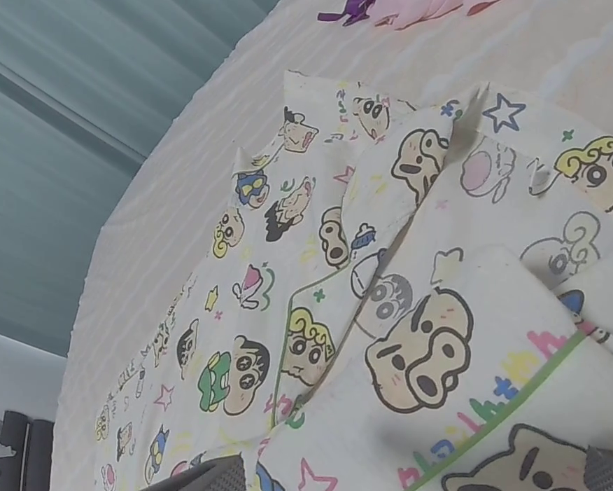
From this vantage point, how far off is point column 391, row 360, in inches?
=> 5.0 inches
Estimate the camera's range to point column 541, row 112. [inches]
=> 6.2 inches
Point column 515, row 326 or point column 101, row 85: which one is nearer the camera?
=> point column 515, row 326
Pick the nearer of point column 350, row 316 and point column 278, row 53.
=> point column 350, row 316
